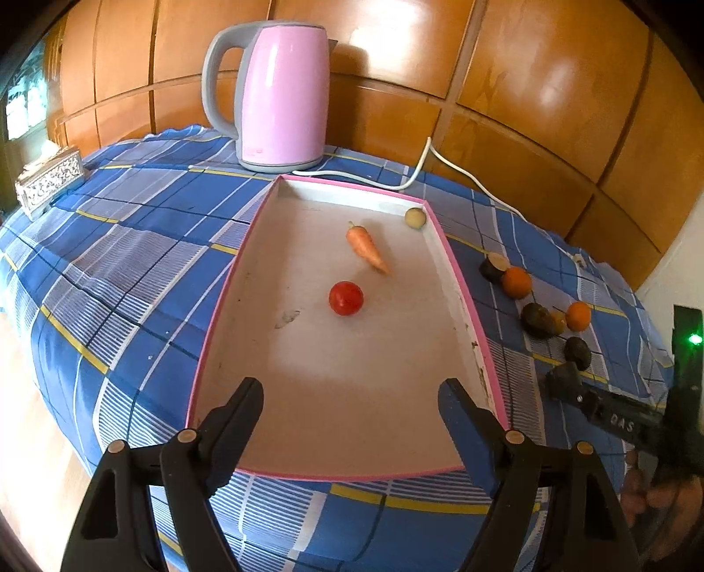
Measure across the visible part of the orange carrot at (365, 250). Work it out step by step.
Actual size: about 5.2 cm
Edge pixels: (351, 226), (379, 272)
Size in pixels = sqrt((379 - 351)^2 + (272 - 226)^2) = 54 px
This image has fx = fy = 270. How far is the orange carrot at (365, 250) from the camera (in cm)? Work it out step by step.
Depth = focal length * actual size / size in pixels = 270 * 5.2 / 54 = 26.0 cm
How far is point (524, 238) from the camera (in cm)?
38.4
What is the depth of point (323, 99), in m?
0.310
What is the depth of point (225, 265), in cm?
22.2
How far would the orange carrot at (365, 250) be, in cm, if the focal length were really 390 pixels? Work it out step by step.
Depth = focal length * actual size / size in pixels = 390 * 5.2 / 54 = 37.6 cm
